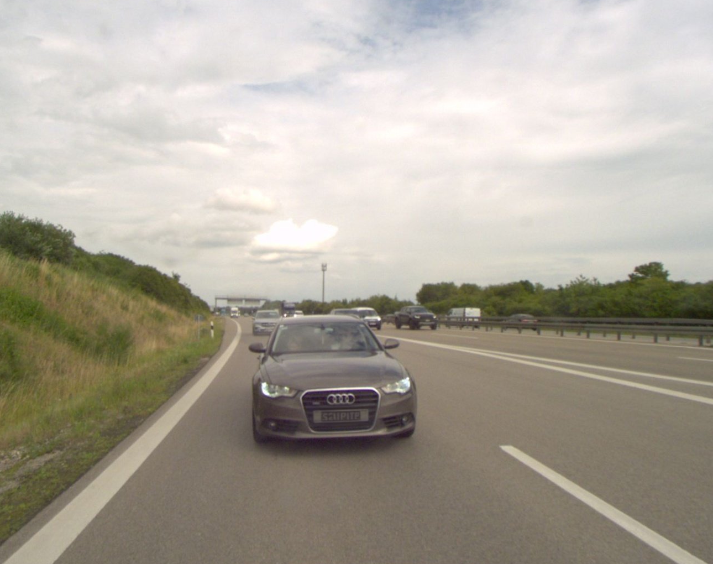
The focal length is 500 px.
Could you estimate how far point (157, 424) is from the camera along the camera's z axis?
23.4 feet

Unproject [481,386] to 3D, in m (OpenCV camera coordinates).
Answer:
(2.48, 2.18, 10.64)

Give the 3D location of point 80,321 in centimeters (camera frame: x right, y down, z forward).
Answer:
(-1184, 168, 2008)

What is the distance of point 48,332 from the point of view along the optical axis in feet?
51.3

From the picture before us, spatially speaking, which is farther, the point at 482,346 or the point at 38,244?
the point at 38,244

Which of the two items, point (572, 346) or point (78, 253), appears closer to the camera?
point (572, 346)

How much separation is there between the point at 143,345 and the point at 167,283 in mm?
39149

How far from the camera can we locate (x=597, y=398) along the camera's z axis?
366 inches

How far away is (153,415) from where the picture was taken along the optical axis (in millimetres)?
7904

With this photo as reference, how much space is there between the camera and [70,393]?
427 inches

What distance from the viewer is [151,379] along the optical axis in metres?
11.6

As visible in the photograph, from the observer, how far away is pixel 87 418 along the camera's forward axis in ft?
24.6

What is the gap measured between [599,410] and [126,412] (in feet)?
25.3

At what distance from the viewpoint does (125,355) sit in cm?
1729

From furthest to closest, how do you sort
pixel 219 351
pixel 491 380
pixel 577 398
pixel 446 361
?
1. pixel 219 351
2. pixel 446 361
3. pixel 491 380
4. pixel 577 398

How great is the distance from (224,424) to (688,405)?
7341 millimetres

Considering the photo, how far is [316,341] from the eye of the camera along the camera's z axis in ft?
22.7

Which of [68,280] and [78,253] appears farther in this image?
[78,253]

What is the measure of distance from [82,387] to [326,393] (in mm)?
9994

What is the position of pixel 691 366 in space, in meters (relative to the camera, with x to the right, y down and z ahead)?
(8.47, 2.24, 13.96)

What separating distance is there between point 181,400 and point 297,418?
5.06 metres

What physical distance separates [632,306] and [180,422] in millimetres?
49809

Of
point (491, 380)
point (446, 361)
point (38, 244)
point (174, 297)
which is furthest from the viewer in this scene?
point (174, 297)
